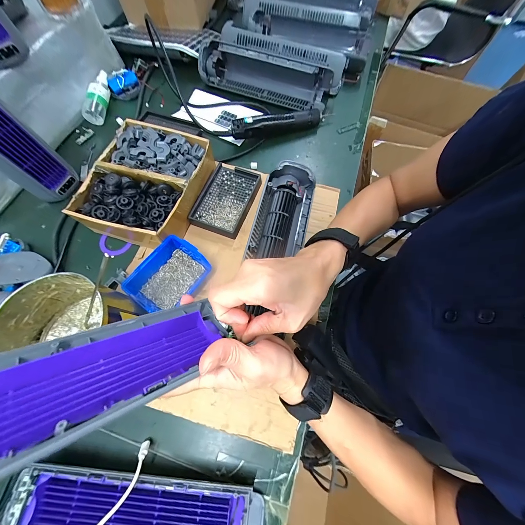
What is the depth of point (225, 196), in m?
0.409
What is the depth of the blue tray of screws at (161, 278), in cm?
35.0
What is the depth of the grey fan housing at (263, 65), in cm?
53.9
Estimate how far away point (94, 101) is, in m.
0.492
